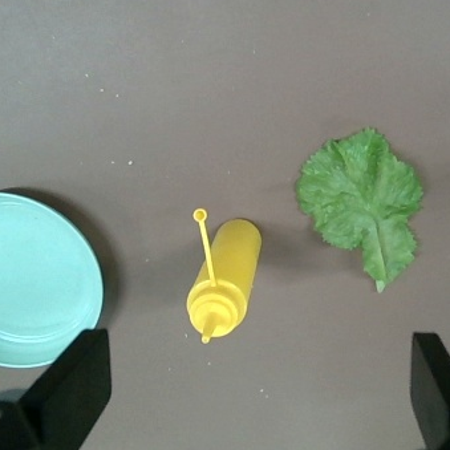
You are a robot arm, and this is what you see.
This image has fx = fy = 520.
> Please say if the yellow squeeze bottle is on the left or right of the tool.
left
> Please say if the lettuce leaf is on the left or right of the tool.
right
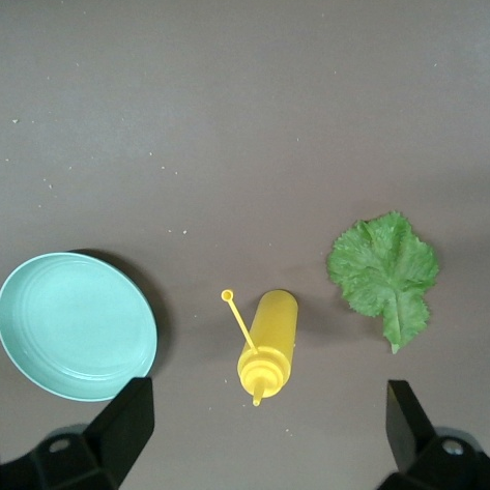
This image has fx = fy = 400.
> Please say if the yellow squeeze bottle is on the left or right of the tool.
left
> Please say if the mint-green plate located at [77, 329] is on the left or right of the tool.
left
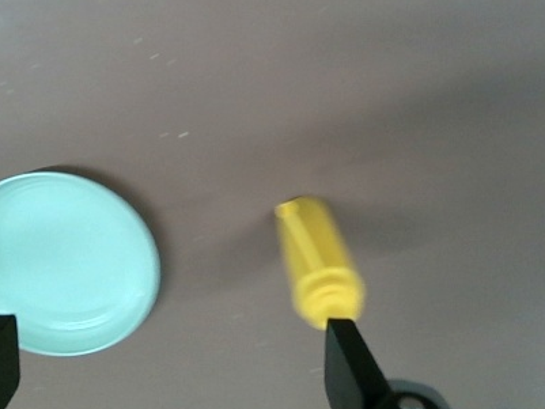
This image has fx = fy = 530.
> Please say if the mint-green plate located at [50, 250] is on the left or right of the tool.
left
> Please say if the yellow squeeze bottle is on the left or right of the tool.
right
